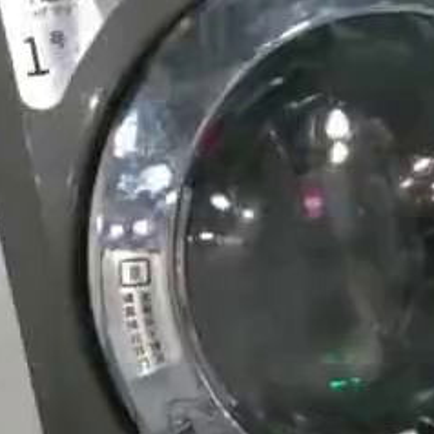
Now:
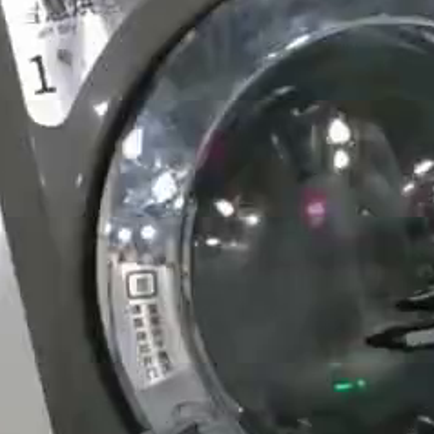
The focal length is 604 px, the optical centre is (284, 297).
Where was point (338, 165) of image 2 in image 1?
[335, 159]
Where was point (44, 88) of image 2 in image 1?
[37, 70]
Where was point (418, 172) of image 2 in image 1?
[416, 168]
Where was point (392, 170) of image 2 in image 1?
[391, 166]
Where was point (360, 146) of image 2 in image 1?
[358, 140]
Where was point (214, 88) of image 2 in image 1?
[210, 74]
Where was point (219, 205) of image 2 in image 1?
[215, 198]
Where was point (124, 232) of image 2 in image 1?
[117, 221]
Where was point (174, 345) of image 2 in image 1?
[167, 336]
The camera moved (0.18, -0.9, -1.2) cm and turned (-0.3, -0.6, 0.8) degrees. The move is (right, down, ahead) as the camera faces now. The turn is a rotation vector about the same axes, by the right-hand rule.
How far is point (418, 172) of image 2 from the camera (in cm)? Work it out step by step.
In image 1: (416, 168)
Lens distortion: small
Corrected for the turn = (416, 168) rotated by (0.3, 0.6, -0.8) degrees = (421, 163)
Disparity in y = 163 - 172 = -9 px, too small to triangulate
Depth by eye: about 57.6 cm
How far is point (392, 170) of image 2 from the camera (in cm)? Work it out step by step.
In image 1: (391, 166)
Lens distortion: small
Corrected for the turn = (391, 166) rotated by (0.3, 0.6, -0.8) degrees = (396, 161)
Disparity in y = 161 - 170 = -9 px, too small to triangulate
Depth by eye: about 57.3 cm
